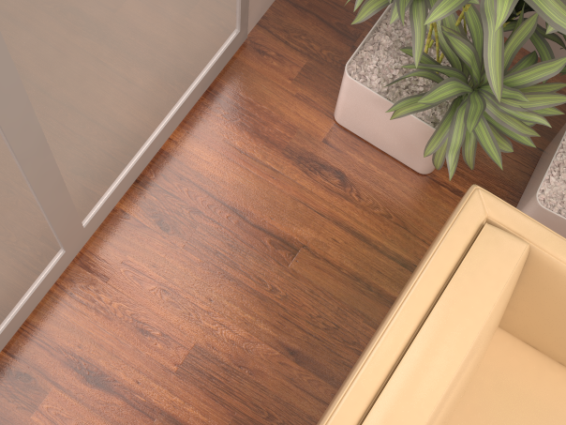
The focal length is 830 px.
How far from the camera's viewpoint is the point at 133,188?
2.94 meters

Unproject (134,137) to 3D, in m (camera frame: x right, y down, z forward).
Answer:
(-0.48, -0.24, 2.74)

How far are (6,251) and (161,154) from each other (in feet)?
2.67

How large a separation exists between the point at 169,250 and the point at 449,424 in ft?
3.74

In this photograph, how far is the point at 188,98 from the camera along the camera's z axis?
297cm

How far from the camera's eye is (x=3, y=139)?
6.62 feet

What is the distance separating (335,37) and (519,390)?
1.56 metres

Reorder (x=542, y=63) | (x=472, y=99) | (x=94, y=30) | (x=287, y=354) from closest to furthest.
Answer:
1. (x=94, y=30)
2. (x=542, y=63)
3. (x=472, y=99)
4. (x=287, y=354)

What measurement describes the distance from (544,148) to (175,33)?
1432mm

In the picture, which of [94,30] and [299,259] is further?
[299,259]

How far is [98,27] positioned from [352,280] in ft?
3.98

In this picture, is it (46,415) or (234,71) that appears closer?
(46,415)

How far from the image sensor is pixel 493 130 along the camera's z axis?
2.71 meters

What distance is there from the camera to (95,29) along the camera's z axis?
7.03ft

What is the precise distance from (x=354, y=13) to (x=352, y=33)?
89mm

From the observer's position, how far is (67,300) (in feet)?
9.07

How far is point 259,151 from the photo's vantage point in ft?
9.95

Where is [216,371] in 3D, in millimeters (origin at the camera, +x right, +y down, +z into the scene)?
(-220, 523, 2703)

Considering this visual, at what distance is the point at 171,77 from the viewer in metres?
2.75

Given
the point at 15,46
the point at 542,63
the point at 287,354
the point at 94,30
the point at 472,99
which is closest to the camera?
the point at 15,46

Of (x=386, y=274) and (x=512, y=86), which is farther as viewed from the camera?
(x=386, y=274)

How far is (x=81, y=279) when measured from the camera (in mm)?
2799

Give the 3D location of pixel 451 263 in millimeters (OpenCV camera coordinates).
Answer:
(418, 126, 2050)
